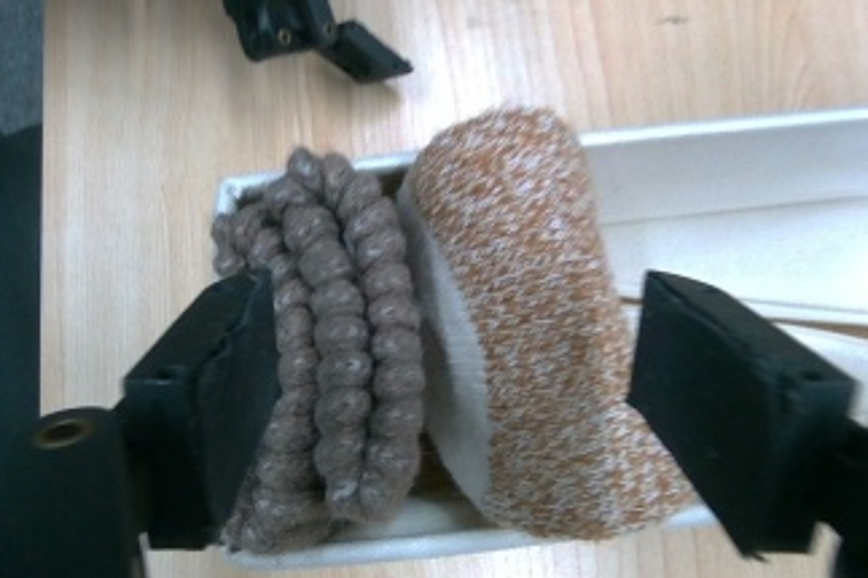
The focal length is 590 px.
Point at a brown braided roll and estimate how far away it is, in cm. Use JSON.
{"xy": [313, 229], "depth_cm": 14.2}
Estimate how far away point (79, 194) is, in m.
0.253
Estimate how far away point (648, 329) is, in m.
0.092
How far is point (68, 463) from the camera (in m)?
0.061
